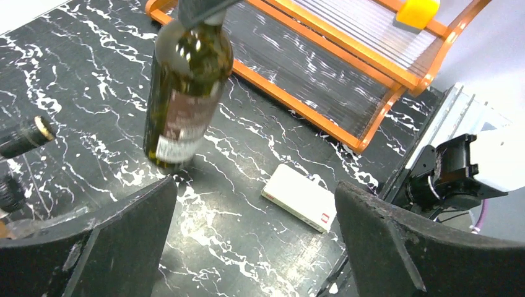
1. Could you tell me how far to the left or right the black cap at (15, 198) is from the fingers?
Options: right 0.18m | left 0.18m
left 0.18m
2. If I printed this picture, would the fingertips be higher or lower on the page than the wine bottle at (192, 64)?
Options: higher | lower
lower
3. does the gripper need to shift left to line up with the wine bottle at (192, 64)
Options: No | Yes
Yes
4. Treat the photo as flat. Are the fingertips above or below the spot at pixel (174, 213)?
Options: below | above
above
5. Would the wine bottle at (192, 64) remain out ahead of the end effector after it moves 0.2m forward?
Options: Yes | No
No
